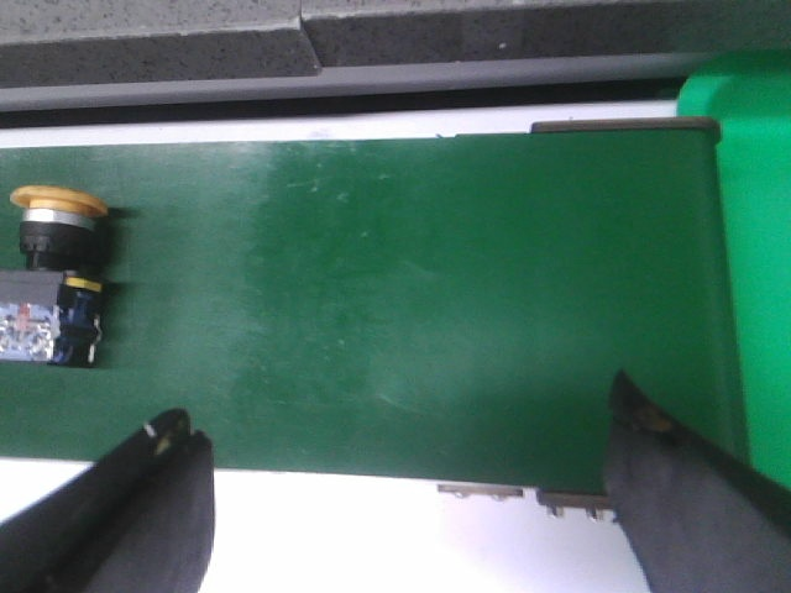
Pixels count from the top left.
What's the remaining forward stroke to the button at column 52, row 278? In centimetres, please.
13.9 cm
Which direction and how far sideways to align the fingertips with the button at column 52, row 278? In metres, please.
0.144 m to the left
